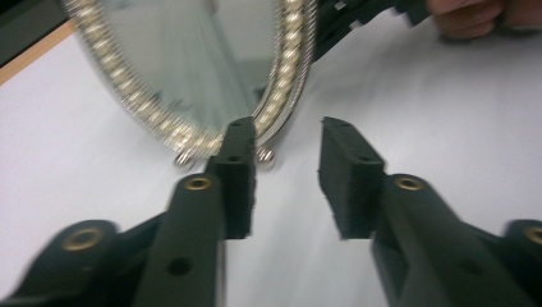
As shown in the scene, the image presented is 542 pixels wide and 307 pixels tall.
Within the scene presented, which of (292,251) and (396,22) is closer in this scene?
(292,251)

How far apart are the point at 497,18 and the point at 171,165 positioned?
10.01 inches

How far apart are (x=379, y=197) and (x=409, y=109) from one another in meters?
0.128

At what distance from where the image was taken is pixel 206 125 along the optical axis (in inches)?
6.88

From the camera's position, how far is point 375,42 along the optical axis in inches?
9.16

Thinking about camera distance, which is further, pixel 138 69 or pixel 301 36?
pixel 138 69

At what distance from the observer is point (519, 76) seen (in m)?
0.184

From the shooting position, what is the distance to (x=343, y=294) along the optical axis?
12.8 centimetres

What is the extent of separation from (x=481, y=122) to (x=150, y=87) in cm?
20.7

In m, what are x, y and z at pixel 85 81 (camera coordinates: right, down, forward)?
(-0.189, -0.074, 0.280)

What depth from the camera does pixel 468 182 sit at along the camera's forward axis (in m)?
0.148

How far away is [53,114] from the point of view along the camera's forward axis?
0.834ft

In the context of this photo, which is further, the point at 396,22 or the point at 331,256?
the point at 396,22

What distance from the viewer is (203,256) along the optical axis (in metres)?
0.053

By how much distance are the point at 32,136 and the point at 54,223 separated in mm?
108

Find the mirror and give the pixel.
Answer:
[192,70]

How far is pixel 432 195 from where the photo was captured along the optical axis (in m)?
0.072

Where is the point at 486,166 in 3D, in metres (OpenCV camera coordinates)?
(0.119, 0.007, 0.151)
